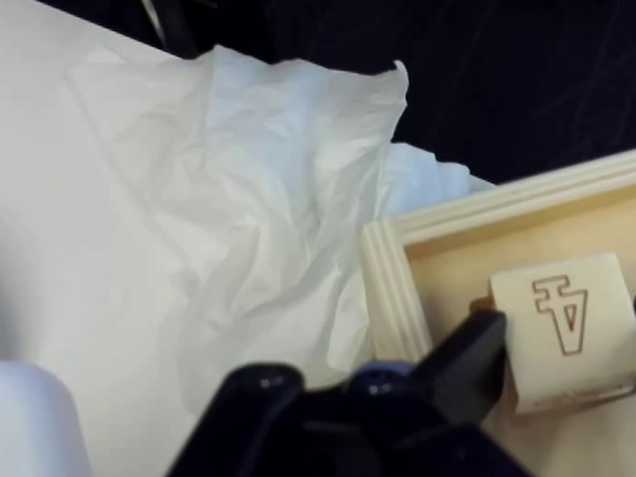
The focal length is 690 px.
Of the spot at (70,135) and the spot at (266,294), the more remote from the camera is the spot at (70,135).
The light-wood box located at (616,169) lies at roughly 17.7 cm from the camera.
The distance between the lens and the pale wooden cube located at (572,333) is 15.2 cm.
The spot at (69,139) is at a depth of 37.4 cm.
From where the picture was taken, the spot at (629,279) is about 17.4 cm away.
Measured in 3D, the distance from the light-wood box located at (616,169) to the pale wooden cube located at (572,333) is 5.2 cm.
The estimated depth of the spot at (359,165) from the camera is 31.3 cm.
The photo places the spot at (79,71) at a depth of 38.4 cm.
